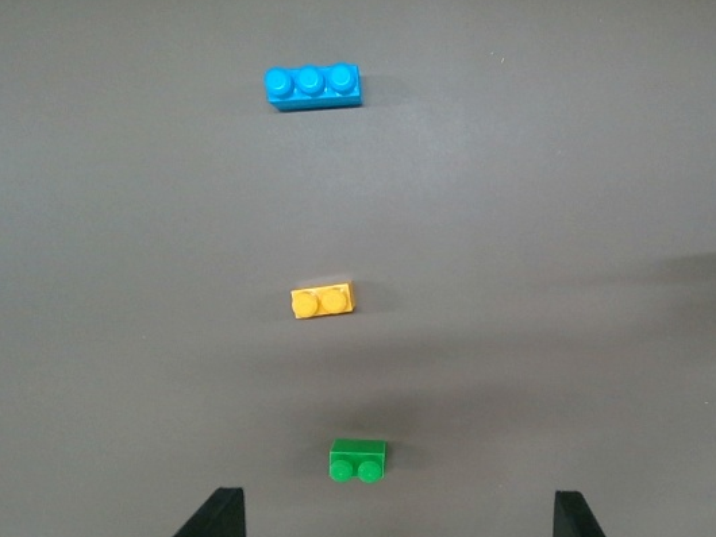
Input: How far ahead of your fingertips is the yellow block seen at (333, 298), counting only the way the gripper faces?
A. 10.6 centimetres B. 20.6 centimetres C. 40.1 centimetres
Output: C. 40.1 centimetres
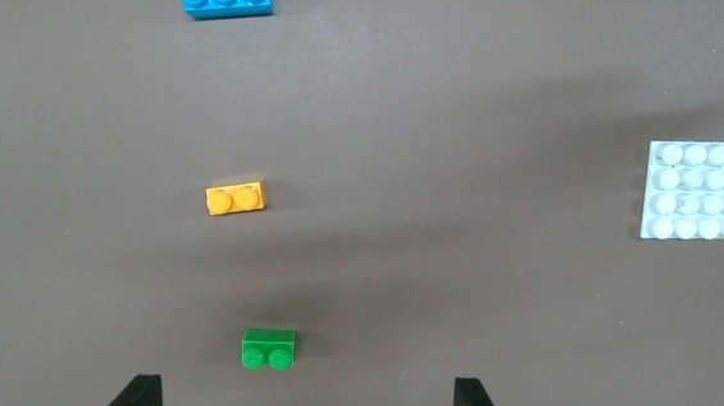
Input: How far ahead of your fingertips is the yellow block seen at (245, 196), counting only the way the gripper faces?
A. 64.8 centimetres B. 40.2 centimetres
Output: B. 40.2 centimetres
